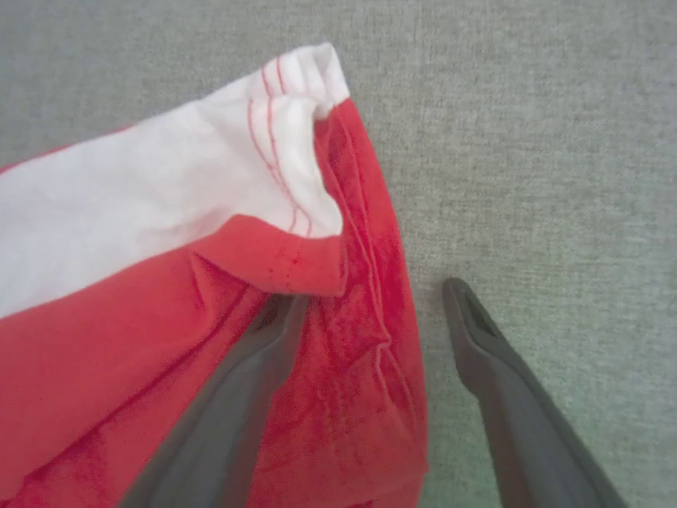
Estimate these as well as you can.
(1) Is the distance from the camera to the point at [101, 111] smaller than the distance from the camera to the point at [403, 465]? Return a boolean.
Solution: False
(2) distance from camera to the point at [4, 219]? Answer in a sentence.
Solution: I'd say 102 mm.
(3) What distance separates the point at [192, 447] from the camera? Tell me briefly.
Solution: Around 59 mm.
